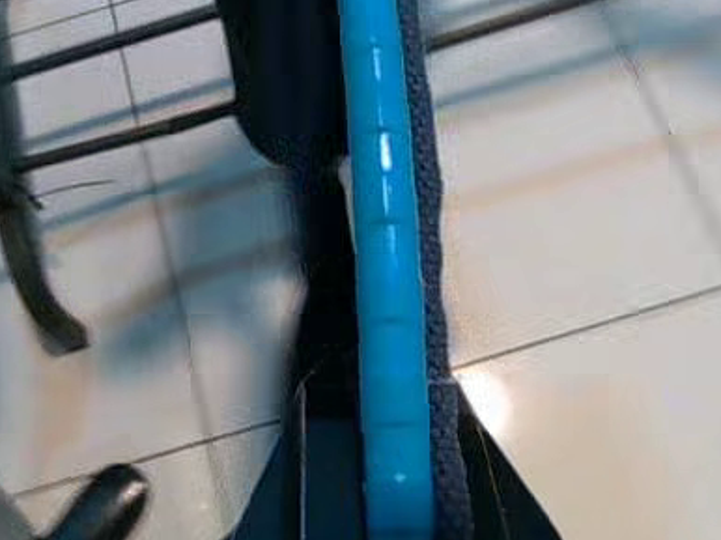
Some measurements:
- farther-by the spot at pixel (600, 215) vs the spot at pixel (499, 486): 70.8 cm.
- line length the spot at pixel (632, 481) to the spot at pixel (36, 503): 55.5 cm.
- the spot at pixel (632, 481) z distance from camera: 68.8 cm.
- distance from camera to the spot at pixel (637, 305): 74.9 cm.
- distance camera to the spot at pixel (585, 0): 87.4 cm.
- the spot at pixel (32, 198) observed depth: 78.2 cm.
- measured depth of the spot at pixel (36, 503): 70.2 cm.
